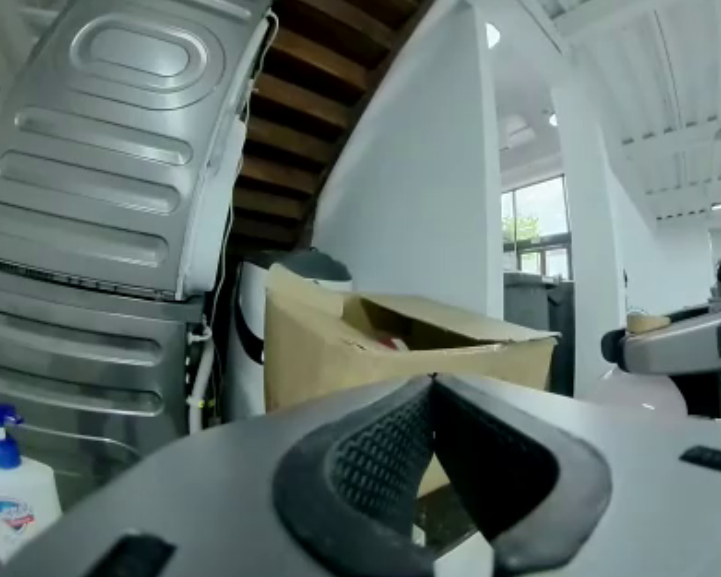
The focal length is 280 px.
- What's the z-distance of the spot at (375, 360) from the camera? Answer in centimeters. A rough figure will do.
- around 38 centimeters
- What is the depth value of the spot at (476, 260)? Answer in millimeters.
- around 890 millimeters
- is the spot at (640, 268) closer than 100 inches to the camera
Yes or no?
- no
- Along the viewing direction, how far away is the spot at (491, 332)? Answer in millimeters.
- around 583 millimeters
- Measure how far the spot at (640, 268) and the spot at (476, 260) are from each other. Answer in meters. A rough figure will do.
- around 5.50 meters
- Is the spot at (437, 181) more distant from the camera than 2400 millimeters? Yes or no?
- no
